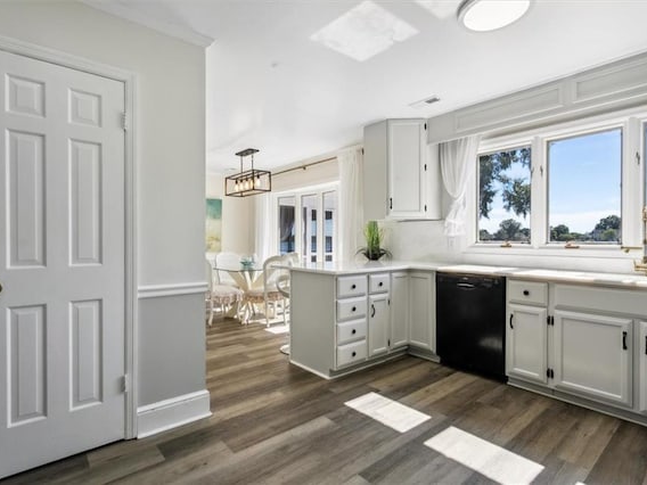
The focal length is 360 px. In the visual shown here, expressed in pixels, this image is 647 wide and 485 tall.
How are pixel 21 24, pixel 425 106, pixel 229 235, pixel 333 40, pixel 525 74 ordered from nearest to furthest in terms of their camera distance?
pixel 21 24, pixel 333 40, pixel 525 74, pixel 425 106, pixel 229 235

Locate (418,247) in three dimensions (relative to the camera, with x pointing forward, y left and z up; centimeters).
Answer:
(412, -110, -6)

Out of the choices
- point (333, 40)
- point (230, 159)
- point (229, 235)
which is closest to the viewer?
point (333, 40)

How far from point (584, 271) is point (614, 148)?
3.33 ft

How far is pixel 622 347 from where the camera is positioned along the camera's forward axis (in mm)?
2304

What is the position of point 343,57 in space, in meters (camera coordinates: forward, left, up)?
(2.56, -0.14, 1.33)

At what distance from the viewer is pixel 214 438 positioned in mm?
2070

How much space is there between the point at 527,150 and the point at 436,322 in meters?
1.84

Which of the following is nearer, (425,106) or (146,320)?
(146,320)

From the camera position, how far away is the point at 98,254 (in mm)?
1968

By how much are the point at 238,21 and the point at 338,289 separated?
6.68ft

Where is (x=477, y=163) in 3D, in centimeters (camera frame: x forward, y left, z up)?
(377, -163, 84)

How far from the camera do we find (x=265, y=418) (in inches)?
91.2

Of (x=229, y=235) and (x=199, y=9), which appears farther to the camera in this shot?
(x=229, y=235)

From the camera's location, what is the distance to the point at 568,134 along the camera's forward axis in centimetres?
310

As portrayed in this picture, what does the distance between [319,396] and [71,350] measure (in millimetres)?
1635

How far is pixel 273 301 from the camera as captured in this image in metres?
5.06

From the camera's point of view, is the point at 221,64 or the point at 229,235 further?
the point at 229,235

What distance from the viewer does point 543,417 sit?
2.36 metres

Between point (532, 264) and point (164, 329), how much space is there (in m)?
3.11

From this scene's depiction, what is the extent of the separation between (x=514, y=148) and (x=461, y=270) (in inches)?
53.6

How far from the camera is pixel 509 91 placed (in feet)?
10.2

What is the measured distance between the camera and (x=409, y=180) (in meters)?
3.81
